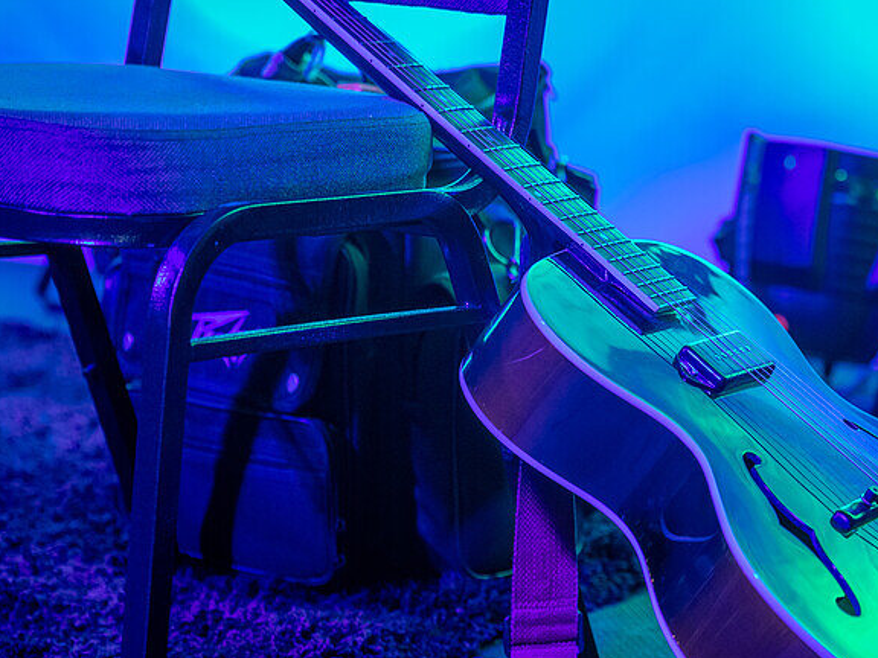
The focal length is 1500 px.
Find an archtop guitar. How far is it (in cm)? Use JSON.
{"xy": [758, 488], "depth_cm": 96.8}
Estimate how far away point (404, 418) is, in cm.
145.5
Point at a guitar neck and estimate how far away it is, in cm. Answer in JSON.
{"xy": [474, 140], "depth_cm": 113.8}
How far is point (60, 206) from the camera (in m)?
0.909
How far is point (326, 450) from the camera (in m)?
1.410
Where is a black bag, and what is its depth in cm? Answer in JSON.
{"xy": [339, 404], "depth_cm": 142.8}
